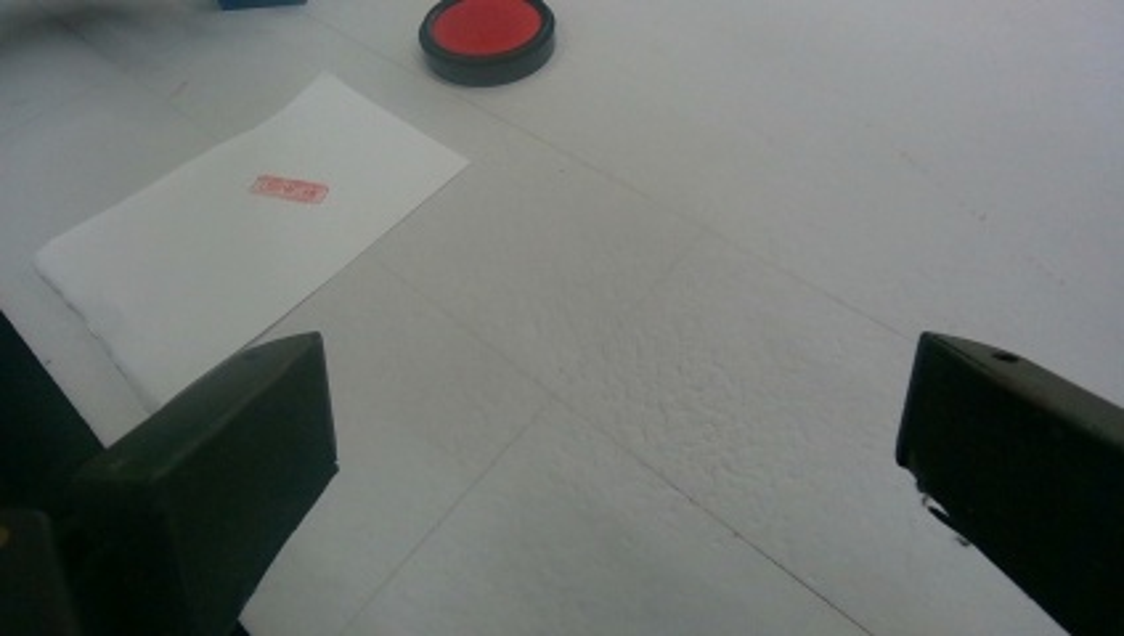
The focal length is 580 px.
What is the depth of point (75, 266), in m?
0.232
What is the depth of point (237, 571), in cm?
6.6
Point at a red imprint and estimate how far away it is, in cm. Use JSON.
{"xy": [298, 192], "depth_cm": 24.8}
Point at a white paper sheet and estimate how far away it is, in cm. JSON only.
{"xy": [192, 263], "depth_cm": 23.0}
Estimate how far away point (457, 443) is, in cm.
18.6
